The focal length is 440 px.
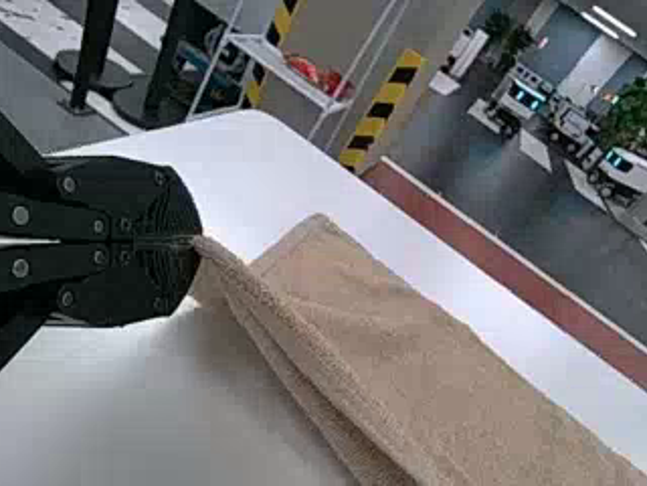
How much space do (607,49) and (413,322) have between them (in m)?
8.91

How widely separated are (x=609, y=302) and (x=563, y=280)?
485 millimetres

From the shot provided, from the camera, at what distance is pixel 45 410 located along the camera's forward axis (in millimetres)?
228

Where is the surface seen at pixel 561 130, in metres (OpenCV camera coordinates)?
(4.389, -2.074, 7.801)

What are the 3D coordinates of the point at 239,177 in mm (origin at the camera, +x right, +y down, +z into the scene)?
(-85, -67, 455)

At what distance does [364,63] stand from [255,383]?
192.6 cm

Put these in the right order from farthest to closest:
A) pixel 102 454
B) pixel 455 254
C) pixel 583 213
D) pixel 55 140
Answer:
1. pixel 583 213
2. pixel 55 140
3. pixel 455 254
4. pixel 102 454

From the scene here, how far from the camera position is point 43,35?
206.6cm

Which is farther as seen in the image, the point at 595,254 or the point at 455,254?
the point at 595,254

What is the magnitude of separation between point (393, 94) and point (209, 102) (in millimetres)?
1002

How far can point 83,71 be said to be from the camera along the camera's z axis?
1.68m

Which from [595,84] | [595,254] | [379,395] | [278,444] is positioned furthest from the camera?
[595,84]

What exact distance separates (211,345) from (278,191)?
0.21m

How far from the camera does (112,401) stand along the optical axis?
9.60 inches

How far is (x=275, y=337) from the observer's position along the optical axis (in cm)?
29.8

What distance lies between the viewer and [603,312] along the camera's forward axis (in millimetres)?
3008

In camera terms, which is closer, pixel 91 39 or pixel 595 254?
pixel 91 39

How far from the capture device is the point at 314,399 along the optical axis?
291 millimetres

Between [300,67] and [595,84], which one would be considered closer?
[300,67]

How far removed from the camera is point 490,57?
7.86 meters

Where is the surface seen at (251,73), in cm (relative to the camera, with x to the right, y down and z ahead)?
(-36.4, -86.3, 225.2)

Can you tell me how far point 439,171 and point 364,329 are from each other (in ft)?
11.22

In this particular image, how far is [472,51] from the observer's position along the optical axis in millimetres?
7863
